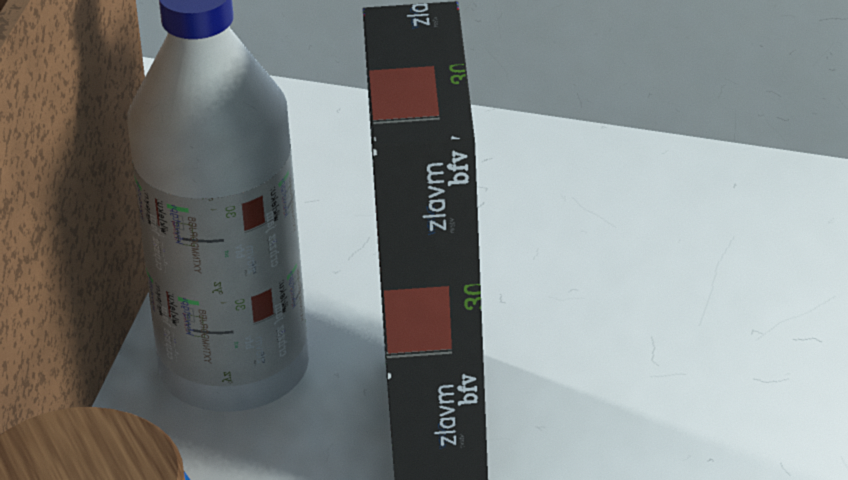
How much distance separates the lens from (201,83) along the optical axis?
1.270 meters

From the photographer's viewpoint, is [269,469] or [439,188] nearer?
[439,188]

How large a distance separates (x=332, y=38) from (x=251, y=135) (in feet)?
1.765

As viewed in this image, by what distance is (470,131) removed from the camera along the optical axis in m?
1.199

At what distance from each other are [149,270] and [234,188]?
0.073 metres

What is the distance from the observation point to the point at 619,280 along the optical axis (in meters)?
1.424

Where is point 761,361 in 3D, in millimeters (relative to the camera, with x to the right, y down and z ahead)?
(151, 54, 1375)

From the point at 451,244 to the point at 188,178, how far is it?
0.125m

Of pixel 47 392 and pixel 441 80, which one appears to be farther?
pixel 47 392

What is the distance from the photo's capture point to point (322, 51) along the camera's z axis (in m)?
1.821

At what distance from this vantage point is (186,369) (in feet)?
4.445

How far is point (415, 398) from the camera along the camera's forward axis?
1.277 meters

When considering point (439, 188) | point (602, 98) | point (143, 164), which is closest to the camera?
point (439, 188)

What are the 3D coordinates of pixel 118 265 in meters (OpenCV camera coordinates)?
(-0.137, 0.011, 1.383)

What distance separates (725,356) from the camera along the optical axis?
1.379m

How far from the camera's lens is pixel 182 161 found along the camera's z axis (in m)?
1.278
